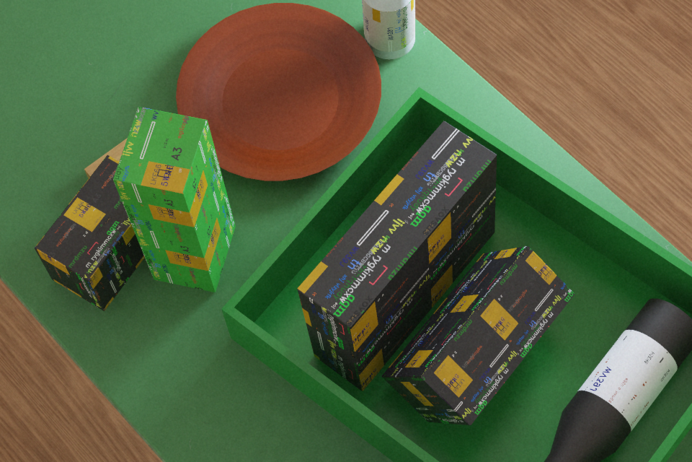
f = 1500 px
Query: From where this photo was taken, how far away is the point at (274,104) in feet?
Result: 5.1
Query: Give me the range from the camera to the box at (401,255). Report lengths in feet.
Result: 4.3
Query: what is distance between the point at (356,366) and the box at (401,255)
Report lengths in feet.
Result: 0.4
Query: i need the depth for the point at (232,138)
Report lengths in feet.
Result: 5.1
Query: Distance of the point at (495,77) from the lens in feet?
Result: 7.8
